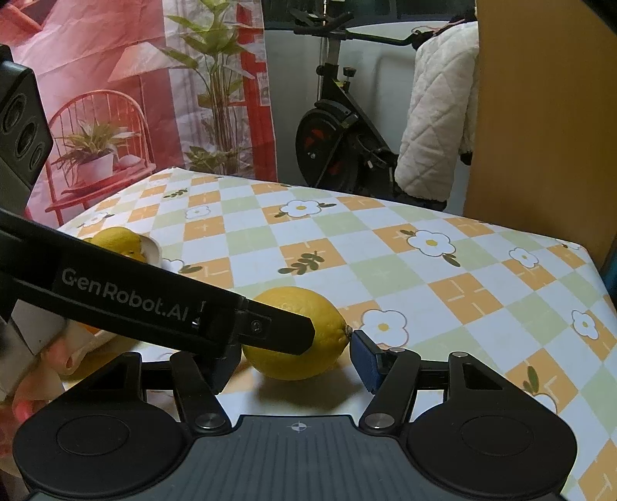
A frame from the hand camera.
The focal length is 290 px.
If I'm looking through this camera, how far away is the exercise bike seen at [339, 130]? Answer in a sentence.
The range from the camera to the exercise bike seen at [339, 130] is 107.6 centimetres.
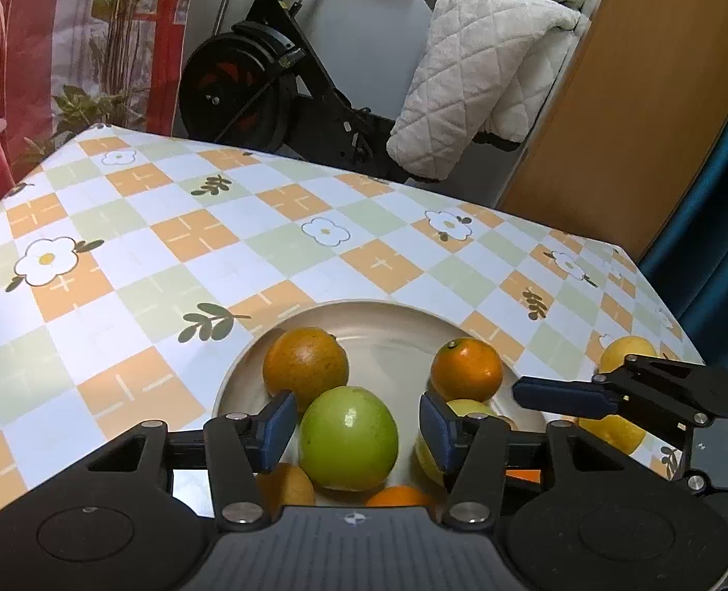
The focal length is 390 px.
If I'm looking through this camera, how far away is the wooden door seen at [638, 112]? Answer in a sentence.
The range from the camera to the wooden door seen at [638, 112] is 49.4 centimetres.
